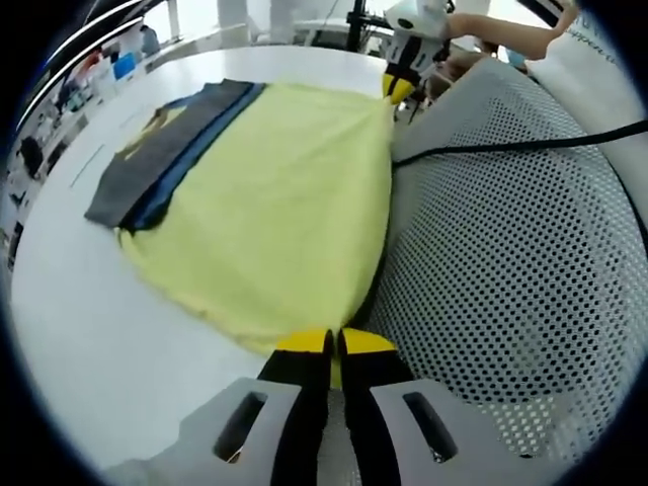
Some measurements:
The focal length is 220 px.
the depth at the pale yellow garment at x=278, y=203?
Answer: 17.5 centimetres.
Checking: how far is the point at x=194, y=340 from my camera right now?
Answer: 11.9 centimetres.
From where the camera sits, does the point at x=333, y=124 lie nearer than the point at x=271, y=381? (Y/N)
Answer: N.
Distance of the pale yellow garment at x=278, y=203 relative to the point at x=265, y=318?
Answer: 9.4 centimetres.
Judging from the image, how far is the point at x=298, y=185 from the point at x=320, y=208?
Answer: 3.2 centimetres.
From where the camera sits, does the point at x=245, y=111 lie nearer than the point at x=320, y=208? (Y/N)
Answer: N.
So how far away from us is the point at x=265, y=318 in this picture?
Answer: 13.0 centimetres.
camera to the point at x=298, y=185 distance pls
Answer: 18.5 centimetres.
